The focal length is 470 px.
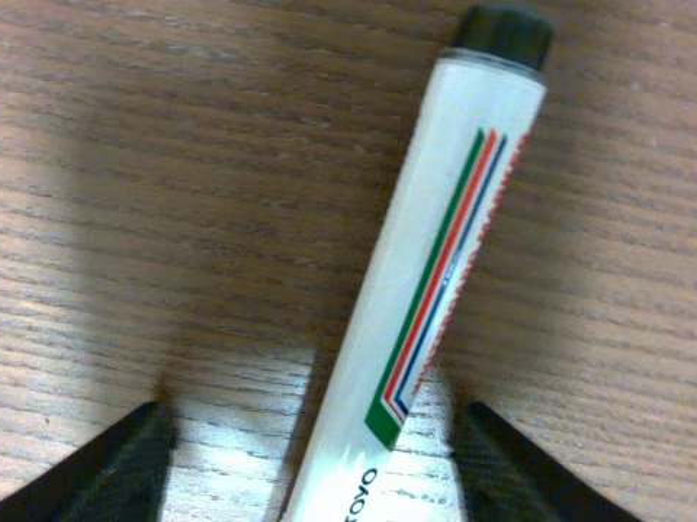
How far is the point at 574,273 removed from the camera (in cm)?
9.2

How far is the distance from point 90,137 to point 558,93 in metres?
0.080

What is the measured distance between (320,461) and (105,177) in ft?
0.207

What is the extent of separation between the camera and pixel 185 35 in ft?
0.242

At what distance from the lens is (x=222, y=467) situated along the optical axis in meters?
0.098

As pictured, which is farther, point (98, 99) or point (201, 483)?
point (201, 483)

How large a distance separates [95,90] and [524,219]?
0.078m

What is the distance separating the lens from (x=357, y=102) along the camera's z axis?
0.260 ft

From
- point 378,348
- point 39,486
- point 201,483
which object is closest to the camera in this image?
point 39,486

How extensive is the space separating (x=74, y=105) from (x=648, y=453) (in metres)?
0.133

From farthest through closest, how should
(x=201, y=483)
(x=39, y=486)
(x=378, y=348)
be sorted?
(x=201, y=483) → (x=378, y=348) → (x=39, y=486)

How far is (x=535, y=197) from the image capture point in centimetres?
8.7

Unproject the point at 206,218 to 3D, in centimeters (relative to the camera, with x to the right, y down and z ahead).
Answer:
(-2.5, -0.8, 8.3)

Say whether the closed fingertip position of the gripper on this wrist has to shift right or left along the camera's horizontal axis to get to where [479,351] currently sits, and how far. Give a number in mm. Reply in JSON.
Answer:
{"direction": "right", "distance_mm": 35}

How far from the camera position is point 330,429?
8.3 cm

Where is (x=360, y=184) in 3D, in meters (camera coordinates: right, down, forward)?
(0.002, -0.013, 0.083)

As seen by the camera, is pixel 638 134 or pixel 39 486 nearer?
pixel 39 486

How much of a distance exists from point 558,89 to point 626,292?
0.041m

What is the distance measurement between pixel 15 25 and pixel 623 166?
4.14 inches

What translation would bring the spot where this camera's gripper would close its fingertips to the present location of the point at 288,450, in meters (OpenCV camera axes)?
(-0.004, 0.006, 0.004)

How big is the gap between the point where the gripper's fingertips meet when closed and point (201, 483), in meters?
0.027

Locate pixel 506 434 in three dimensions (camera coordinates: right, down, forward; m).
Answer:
(0.026, 0.029, 0.081)

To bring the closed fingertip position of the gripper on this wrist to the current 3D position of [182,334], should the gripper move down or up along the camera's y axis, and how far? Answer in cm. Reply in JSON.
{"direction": "up", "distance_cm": 2.0}

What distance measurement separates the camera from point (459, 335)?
94mm

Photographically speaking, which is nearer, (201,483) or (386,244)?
(386,244)

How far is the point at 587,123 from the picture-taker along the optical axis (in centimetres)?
8.4

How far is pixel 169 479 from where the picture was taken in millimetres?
98
